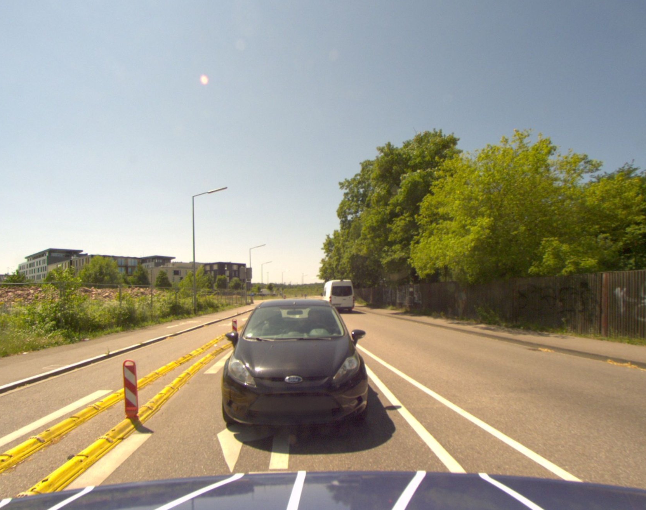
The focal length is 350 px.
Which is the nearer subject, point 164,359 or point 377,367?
point 377,367

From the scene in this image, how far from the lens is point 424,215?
64.9ft

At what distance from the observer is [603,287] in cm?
1147

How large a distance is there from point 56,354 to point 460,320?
692 inches

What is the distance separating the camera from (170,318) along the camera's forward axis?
63.5ft

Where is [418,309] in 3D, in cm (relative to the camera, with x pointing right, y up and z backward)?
(659, -387, -2474)

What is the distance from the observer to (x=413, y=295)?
2574cm

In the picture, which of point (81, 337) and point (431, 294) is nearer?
point (81, 337)

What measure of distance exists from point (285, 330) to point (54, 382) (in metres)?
4.82

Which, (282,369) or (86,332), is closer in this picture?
(282,369)

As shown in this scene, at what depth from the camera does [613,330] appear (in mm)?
10909

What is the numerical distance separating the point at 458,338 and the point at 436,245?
6.26m

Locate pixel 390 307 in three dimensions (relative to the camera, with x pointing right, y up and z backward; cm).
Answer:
(566, -451, -3005)

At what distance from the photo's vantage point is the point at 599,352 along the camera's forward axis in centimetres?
956

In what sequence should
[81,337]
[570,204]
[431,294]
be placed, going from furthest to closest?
[431,294] > [570,204] > [81,337]

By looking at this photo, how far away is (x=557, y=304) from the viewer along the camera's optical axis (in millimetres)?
13090

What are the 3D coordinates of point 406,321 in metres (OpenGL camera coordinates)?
(4.72, -3.84, -20.19)

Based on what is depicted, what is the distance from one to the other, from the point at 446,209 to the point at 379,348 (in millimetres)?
9680

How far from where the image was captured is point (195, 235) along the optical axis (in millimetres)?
24177

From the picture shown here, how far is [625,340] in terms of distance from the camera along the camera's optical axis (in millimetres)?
10518

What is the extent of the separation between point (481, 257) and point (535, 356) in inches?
238

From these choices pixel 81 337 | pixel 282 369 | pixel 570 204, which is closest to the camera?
pixel 282 369

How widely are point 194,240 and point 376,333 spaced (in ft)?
49.5
